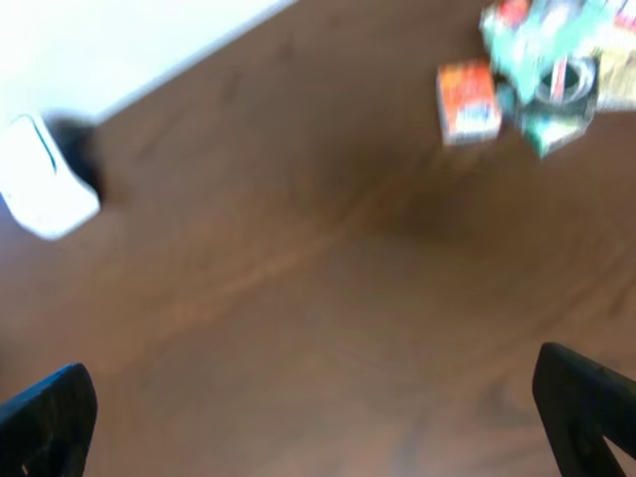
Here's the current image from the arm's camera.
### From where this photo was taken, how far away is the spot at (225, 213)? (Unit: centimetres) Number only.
49.0

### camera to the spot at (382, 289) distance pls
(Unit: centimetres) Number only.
41.3

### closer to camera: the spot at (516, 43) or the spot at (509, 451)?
spot at (509, 451)

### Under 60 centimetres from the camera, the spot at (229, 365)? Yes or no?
yes

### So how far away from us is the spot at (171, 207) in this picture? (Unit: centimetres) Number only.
51.5

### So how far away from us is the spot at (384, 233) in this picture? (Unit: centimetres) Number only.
43.2

